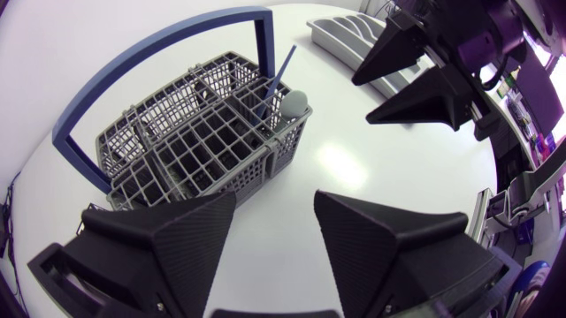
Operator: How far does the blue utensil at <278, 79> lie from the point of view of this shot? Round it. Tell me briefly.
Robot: Maybe 19 cm.
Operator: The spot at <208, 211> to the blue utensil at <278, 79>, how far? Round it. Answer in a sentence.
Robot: The distance is about 15 cm.
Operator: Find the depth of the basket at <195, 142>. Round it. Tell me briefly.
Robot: Roughly 19 cm from the viewpoint.
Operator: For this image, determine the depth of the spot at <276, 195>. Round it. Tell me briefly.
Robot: Depth: 28 cm.
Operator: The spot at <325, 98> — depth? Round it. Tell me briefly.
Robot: About 38 cm.
